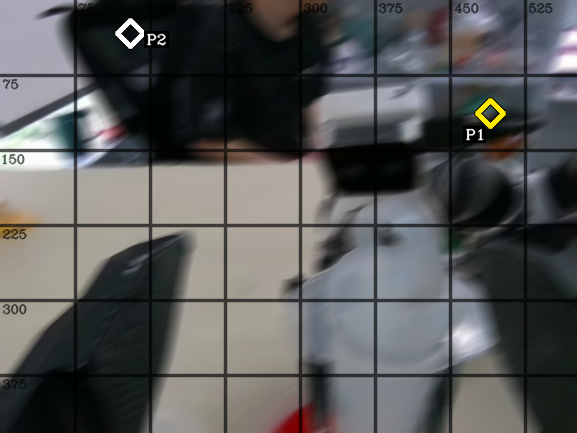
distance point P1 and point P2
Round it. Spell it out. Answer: one hundred five centimetres
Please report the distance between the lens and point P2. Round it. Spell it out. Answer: one hundred one centimetres
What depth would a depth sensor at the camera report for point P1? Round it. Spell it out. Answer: eighteen centimetres
